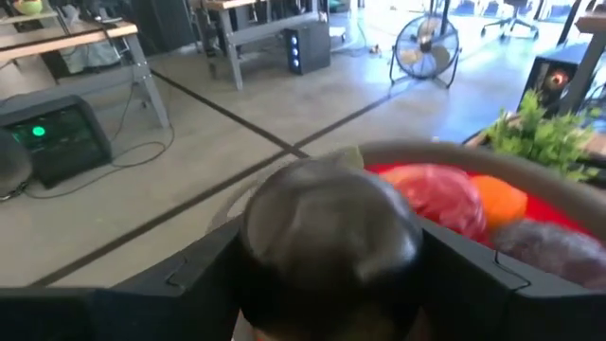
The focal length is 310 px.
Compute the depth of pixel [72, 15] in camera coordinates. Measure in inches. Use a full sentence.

The distance between the lens and pixel [72, 15] is 95.0 inches.

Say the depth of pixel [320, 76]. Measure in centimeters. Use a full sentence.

Pixel [320, 76] is at a depth of 331.6 centimeters.

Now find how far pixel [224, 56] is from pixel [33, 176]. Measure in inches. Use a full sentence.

Taking depth into account, pixel [33, 176] and pixel [224, 56] are 90.4 inches apart.

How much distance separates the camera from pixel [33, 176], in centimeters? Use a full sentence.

The range from the camera to pixel [33, 176] is 213.7 centimeters.

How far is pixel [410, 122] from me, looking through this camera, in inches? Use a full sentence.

Relative to the camera, pixel [410, 122] sits at a depth of 92.1 inches.

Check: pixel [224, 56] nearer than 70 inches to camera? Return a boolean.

False

